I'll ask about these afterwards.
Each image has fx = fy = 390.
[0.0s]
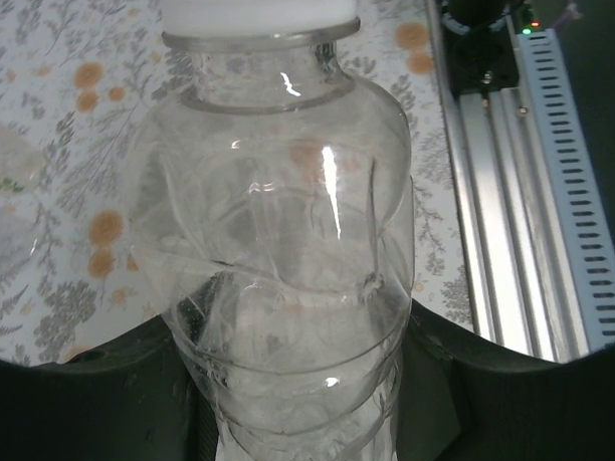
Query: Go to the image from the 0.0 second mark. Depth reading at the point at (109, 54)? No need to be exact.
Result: The camera is 50 centimetres from the point at (109, 54).
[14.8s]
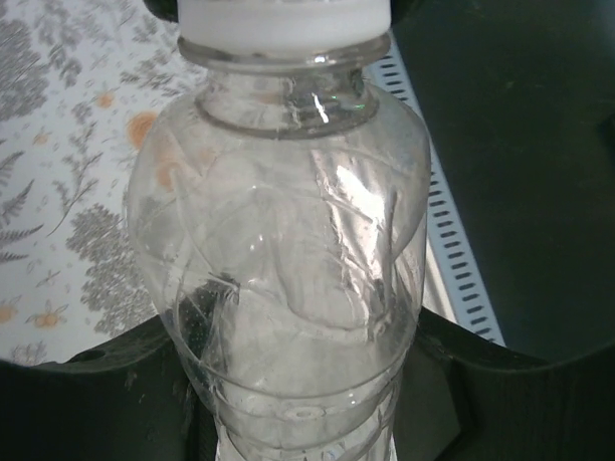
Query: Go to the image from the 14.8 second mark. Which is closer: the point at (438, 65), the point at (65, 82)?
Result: The point at (65, 82) is closest.
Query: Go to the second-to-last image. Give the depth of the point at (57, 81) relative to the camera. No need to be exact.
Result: I'd say 50 centimetres.
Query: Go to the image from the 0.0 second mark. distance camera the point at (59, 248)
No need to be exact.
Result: 42 centimetres.
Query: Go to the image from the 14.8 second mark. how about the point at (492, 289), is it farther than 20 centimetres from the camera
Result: Yes.
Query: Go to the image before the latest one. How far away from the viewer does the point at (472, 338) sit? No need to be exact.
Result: Estimated at 9 centimetres.
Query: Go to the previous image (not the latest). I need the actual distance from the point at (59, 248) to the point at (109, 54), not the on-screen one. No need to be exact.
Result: Best guess: 26 centimetres.
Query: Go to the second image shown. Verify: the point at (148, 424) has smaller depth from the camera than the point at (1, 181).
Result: Yes.
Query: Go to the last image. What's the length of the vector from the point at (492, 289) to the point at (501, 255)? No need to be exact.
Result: I'd say 4 centimetres.
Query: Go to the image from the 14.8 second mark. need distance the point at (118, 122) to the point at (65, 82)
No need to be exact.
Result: The distance is about 6 centimetres.
